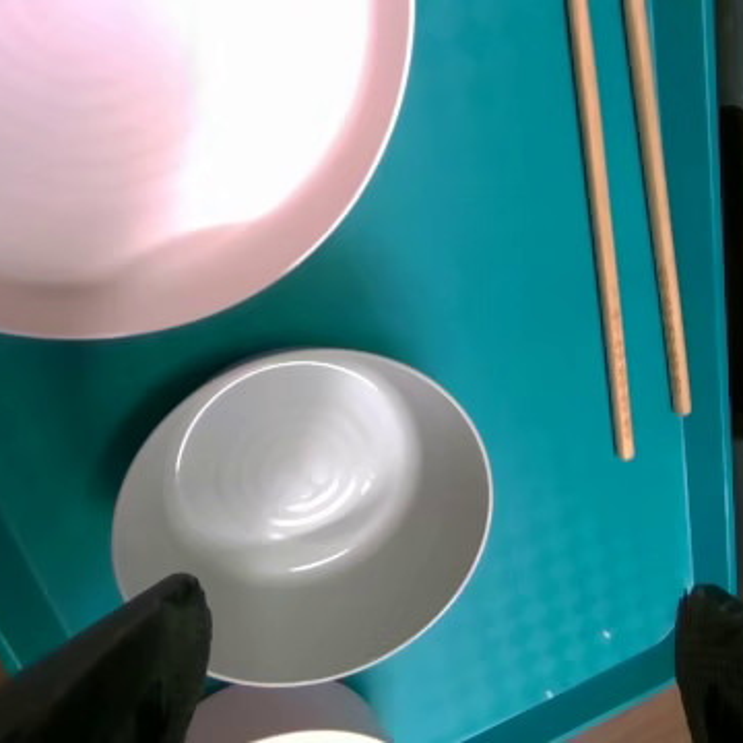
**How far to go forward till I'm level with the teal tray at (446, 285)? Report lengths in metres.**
0.173 metres.

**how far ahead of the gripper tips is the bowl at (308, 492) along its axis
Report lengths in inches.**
Roughly 5.5 inches ahead of the tips.

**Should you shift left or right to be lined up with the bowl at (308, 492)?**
Left, that's it.

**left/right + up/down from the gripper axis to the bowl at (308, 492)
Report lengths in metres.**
Shift 0.052 metres to the left and 0.082 metres down.

